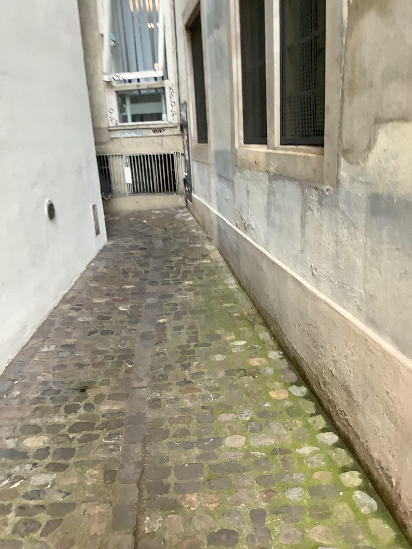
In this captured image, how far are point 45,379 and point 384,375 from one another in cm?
176

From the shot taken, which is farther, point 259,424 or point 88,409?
point 88,409

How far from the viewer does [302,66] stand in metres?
2.17

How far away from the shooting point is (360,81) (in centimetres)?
151

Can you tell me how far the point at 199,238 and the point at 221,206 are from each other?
888 millimetres

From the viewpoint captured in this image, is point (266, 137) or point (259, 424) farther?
point (266, 137)

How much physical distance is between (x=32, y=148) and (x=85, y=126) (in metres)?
1.69

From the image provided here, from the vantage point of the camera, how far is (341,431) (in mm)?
1934

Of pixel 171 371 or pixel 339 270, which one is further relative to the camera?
pixel 171 371

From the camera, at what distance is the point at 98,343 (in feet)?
9.31

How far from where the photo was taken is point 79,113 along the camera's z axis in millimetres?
4402

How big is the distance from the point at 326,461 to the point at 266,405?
42 cm

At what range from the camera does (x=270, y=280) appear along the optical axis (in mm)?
2766

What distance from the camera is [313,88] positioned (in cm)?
204

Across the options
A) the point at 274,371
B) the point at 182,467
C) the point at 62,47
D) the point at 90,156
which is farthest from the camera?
the point at 90,156

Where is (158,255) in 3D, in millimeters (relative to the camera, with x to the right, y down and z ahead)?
(-442, -127, 4371)

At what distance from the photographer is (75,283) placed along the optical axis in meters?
3.79

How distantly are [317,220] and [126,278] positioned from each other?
217cm

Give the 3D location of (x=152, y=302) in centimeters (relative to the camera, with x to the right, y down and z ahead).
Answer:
(-39, 25, 337)

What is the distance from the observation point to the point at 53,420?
217 cm

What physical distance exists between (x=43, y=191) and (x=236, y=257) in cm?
152

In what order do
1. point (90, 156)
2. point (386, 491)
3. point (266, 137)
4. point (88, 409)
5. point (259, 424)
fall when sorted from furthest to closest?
1. point (90, 156)
2. point (266, 137)
3. point (88, 409)
4. point (259, 424)
5. point (386, 491)

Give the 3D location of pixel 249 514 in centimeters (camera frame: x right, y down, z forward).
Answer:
(16, 88, 163)
